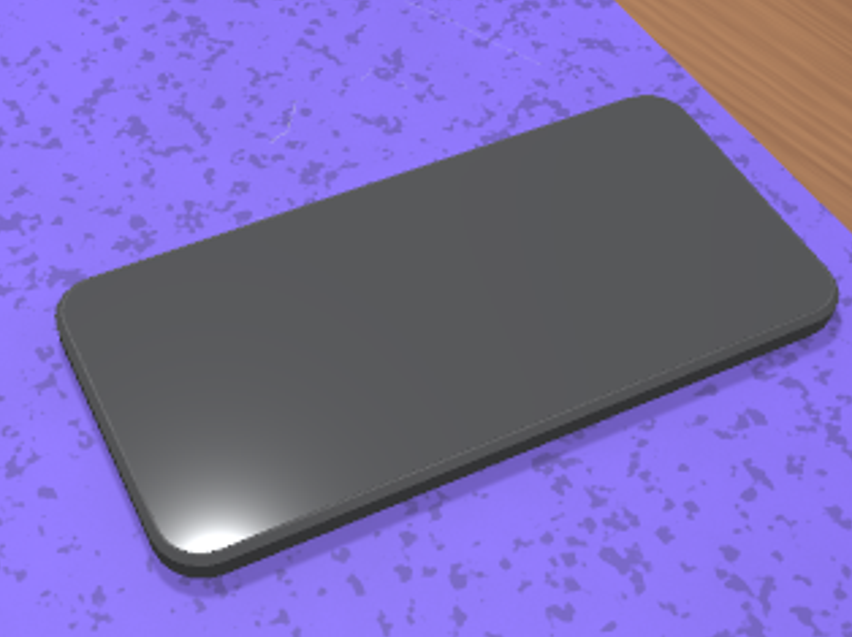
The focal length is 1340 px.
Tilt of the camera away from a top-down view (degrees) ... 39 deg
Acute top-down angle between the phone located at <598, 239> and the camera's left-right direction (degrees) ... 27 deg
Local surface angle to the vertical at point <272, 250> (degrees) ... 90 deg
